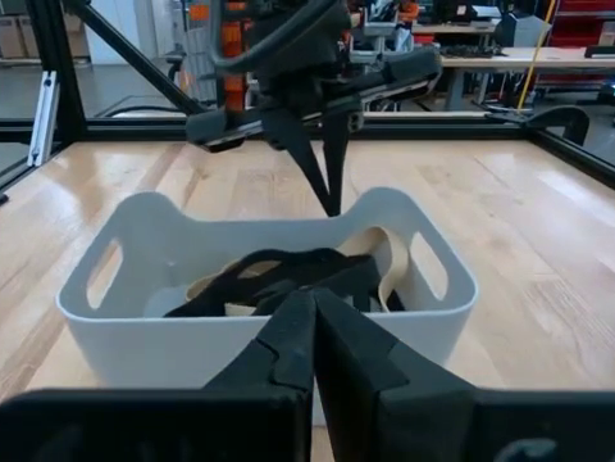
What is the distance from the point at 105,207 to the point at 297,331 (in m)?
0.41

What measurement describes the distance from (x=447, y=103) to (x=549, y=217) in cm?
223.3

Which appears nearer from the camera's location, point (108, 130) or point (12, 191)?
point (12, 191)

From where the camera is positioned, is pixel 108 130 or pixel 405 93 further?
pixel 108 130

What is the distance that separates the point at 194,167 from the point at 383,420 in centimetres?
52.1

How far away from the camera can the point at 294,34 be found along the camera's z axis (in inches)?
9.39

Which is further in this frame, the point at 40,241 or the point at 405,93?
the point at 40,241

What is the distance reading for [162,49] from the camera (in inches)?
181.22

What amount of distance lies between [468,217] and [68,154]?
1.760ft

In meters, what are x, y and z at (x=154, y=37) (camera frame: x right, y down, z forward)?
(-1.725, -2.169, 4.516)

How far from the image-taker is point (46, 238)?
370 millimetres

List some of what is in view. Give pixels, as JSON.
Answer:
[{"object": "bin", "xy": [268, 308]}]

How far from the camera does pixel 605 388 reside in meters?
0.25

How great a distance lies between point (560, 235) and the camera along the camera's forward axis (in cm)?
40.8

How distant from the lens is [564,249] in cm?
38.5

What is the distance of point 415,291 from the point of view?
0.26m

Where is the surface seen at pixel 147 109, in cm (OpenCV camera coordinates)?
(-30.5, -23.1, 76.6)

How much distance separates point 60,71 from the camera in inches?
22.50
